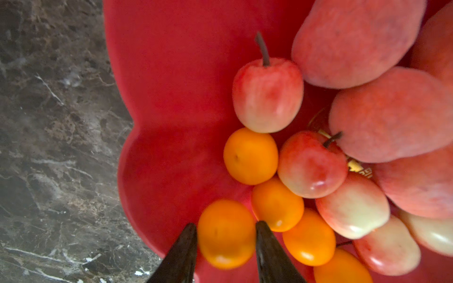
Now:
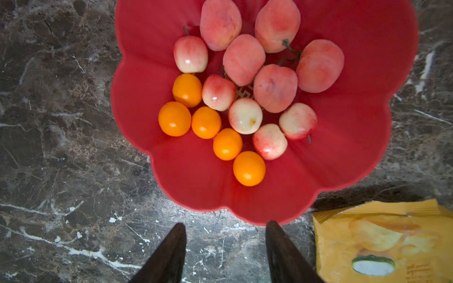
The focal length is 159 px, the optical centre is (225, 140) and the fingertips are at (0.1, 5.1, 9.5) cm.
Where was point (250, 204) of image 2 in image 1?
out of view
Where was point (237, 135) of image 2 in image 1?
[330, 234]
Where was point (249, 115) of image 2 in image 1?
[366, 216]
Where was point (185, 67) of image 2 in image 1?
[257, 122]
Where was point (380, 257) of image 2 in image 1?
out of view
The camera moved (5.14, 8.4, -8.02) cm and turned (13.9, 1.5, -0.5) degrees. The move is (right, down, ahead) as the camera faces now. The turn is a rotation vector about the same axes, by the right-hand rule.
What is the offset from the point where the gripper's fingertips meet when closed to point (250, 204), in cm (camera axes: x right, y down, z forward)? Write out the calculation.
In image 1: out of view, so can't triangulate
Estimated depth ≈ 15.7 cm
Right of the camera ≈ 2.5 cm
Down from the camera ≈ 5.8 cm
Offset = (right, down, depth) - fingertips = (2.5, 5.8, 15.7) - (0.1, 5.1, 9.5) = (2.4, 0.7, 6.2) cm
Between the fingers? no
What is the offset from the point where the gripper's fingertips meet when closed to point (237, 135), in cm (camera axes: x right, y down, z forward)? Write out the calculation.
In image 1: (330, 234)
Lens distortion: small
Corrected for the turn = (330, 234) rotated by (-13.9, -1.5, 0.5) degrees = (344, 295)
Shift in y = 295 - 135 = 160 px
Pixels from centre = 295 - 140 = 155 px
Depth = (focal length · move down - pixels from centre · move ahead) / shift = (159 · 8.4 - 155 · (-8.02)) / 160 = (1335.6 - (-1243.1)) / 160 = 2578.7 / 160 = 16.1 cm
Right of the camera = (x - centre x) · depth / focal length = (237 - 225) · 16.1 / 159 = 1.2 cm
Down from the camera = (y - centre y) · depth / focal length = (135 - 140) · 16.1 / 159 = -0.5 cm
Offset = (right, down, depth) - fingertips = (1.2, -0.5, 16.1) - (0.1, 5.1, 9.5) = (1.1, -5.6, 6.6) cm
Between the fingers? no
